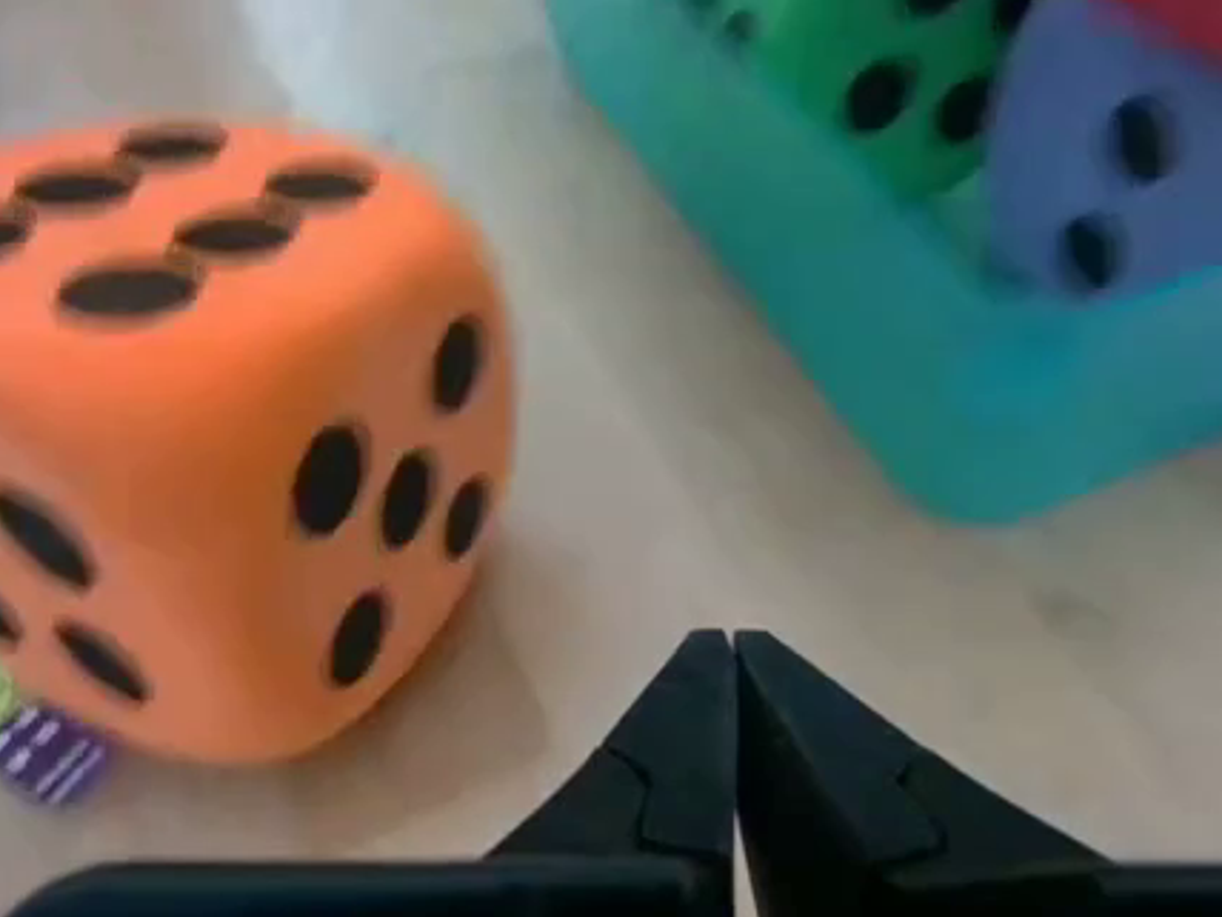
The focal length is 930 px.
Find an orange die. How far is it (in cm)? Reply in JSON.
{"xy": [147, 338], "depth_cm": 11.0}
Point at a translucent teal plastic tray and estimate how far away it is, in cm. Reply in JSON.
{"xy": [1009, 392], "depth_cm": 15.6}
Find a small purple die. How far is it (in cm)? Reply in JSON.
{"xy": [44, 749], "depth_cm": 17.0}
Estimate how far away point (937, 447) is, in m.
0.18
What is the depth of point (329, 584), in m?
0.13
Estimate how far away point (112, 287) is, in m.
0.12
